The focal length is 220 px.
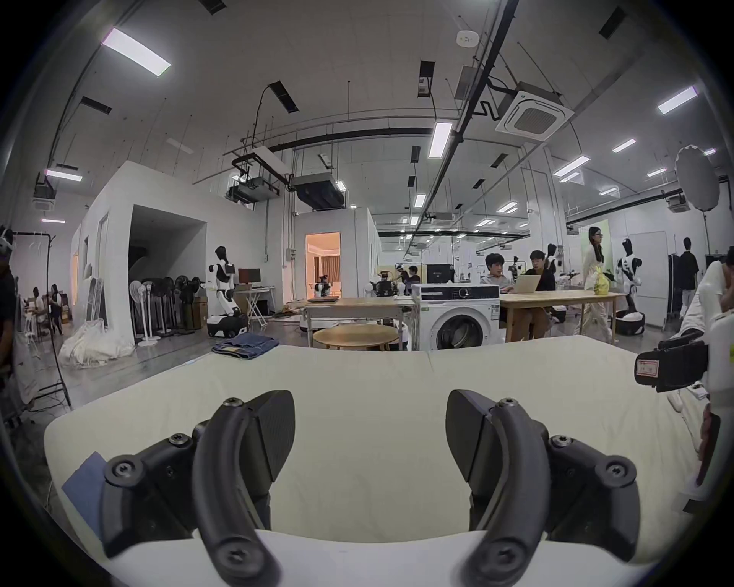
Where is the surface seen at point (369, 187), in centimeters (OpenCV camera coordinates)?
(11.0, -442.1, 836.3)

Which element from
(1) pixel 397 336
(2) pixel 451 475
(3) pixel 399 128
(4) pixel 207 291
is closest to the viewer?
(2) pixel 451 475

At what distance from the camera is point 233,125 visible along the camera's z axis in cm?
394.0

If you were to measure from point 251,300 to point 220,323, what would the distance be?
143.1cm

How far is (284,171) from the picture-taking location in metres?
4.20

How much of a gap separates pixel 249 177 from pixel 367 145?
3.69 m

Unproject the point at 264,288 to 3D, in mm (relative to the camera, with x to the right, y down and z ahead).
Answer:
(-2553, -138, 5051)

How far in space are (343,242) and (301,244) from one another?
1329 millimetres

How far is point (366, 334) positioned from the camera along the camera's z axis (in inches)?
72.50

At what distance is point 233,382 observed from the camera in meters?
0.58

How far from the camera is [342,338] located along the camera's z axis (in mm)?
1750

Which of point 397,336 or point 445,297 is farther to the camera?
point 397,336

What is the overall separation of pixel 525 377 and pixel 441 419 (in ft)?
1.22

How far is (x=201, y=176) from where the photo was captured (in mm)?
4734

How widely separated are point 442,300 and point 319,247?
6076 millimetres

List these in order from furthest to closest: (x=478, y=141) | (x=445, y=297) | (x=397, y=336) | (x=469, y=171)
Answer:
(x=469, y=171) > (x=478, y=141) > (x=397, y=336) > (x=445, y=297)

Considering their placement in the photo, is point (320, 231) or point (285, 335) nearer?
point (285, 335)

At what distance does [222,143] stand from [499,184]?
29.931 feet

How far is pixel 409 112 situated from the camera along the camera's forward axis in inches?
142.40

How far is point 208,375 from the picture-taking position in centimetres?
59.9

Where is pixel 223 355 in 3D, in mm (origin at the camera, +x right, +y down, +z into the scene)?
(-635, 271, 802)

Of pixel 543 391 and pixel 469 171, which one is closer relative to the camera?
pixel 543 391

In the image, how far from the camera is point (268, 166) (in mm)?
4023
